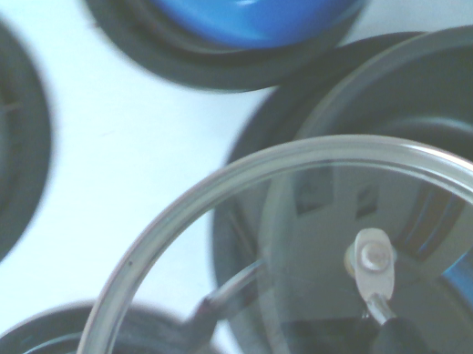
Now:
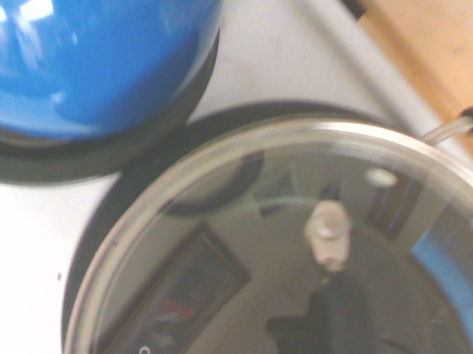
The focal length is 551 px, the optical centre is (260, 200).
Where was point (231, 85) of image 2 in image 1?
[382, 16]
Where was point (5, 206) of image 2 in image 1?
[172, 105]
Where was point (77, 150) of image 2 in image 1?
[241, 62]
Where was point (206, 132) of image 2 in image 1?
[356, 57]
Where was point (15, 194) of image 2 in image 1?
[181, 96]
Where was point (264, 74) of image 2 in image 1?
[414, 8]
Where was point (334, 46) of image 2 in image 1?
out of view
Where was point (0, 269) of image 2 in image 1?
[164, 160]
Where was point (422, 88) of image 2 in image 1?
out of view
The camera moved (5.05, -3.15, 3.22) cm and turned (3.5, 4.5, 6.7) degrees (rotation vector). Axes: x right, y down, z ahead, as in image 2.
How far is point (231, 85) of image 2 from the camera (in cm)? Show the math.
Same point in image 1: (382, 16)
Lens distortion: small
Without the rotation = (382, 16) rotated by (-3.5, -4.5, -6.7) degrees = (316, 45)
Parallax in x = 316 − 231 = 85 px
Pixels from centre = 316 − 260 = 56 px
Depth = (focal length × move right − pixels from centre × move ahead) / parallax = (551 × 5.05 − 56 × 3.22) / 85 = (2782.55 − 180.32) / 85 = 2602.23 / 85 = 30.6 cm
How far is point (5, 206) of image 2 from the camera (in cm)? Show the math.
Same point in image 1: (172, 105)
Lens distortion: small
Without the rotation = (172, 105) rotated by (-3.5, -4.5, -6.7) degrees = (119, 152)
Parallax in x = 119 − 5 = 114 px
Pixels from centre = 119 − 260 = -141 px
Depth = (focal length × move right − pixels from centre × move ahead) / parallax = (551 × 5.05 − (-141) × 3.22) / 114 = (2782.55 − (-454.02)) / 114 = 3236.57 / 114 = 28.4 cm
